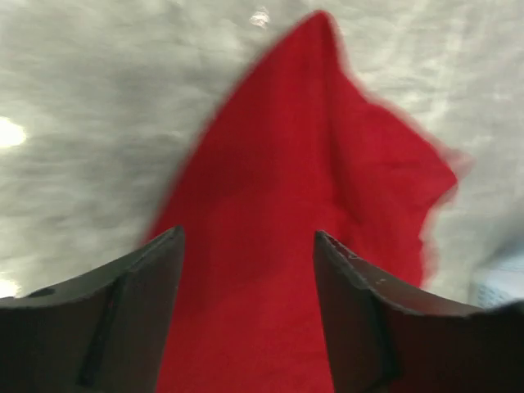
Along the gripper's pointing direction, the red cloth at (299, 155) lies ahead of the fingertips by 107 mm.
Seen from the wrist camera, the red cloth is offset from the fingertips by 35 mm right.
